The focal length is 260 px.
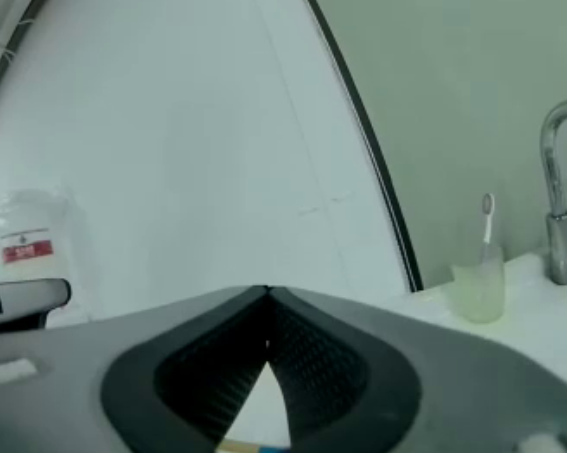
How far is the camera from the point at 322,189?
458 mm

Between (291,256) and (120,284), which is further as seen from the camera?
(120,284)

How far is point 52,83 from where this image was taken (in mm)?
863

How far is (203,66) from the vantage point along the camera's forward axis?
20.17 inches

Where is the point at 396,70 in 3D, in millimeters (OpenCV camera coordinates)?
(257, -333, 480)

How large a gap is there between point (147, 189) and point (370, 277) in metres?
0.57

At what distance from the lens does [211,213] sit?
22.34 inches

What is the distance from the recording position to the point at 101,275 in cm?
81.2

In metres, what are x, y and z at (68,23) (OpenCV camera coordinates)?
(-1.060, -0.914, 0.777)

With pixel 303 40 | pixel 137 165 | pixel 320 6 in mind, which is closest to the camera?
pixel 303 40

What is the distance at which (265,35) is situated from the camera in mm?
439

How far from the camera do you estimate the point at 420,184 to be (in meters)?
0.51

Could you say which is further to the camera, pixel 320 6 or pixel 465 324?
pixel 320 6

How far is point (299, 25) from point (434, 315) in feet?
1.88

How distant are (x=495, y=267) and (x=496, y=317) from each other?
8.0cm

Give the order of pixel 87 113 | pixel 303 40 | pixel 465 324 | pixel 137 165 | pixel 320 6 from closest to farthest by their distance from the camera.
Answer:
1. pixel 465 324
2. pixel 303 40
3. pixel 320 6
4. pixel 137 165
5. pixel 87 113

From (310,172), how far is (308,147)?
4.4cm

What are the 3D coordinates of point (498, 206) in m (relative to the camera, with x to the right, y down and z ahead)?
(0.446, -0.019, 0.461)

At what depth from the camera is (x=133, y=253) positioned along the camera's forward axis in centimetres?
70.9

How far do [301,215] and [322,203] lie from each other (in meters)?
0.05

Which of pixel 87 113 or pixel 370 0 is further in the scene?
pixel 87 113

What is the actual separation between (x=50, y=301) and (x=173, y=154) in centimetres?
47.4

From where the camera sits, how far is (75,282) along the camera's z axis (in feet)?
2.99
